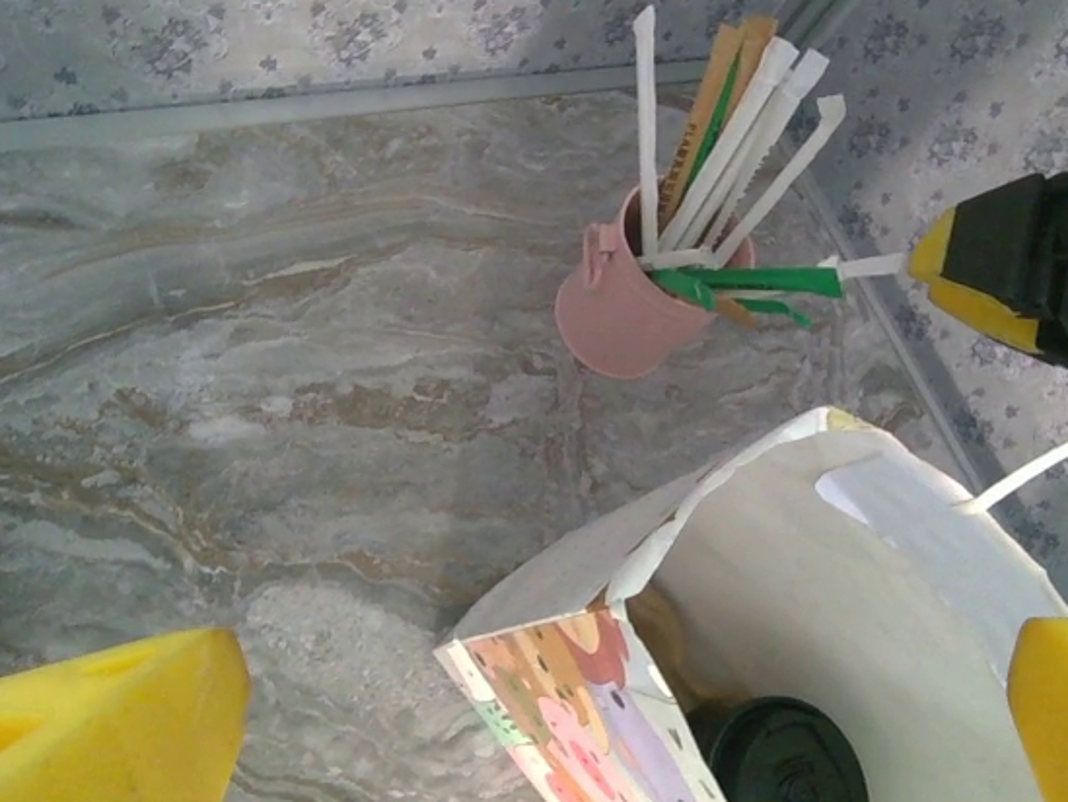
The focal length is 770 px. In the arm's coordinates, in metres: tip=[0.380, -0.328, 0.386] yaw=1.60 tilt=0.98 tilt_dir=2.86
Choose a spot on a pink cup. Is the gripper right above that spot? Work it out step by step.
Pink cup: pixel (617, 324)
Spot straight below the gripper: (327, 737)
Error right in the image ≈ 0.132 m
Error up in the image ≈ 0.242 m
Image right, in the arm's axes = (cos(yaw), sin(yaw)) = (cos(1.60), sin(1.60)) = (-0.029, 1.000)
Image up, in the arm's axes = (-sin(yaw), cos(yaw)) = (-1.000, -0.029)
Move = error right · image right + error up · image up = 0.132 · (-0.029, 1.000) + 0.242 · (-1.000, -0.029) = (-0.246, 0.125) m
Target = tip + move = (0.380, -0.328) + (-0.246, 0.125) = (0.134, -0.203) m
Distance to move = √((-0.246)² + 0.125²) = 0.276 m
Lined up (within 0.02 m)? 0.276 ≥ 0.02, so no
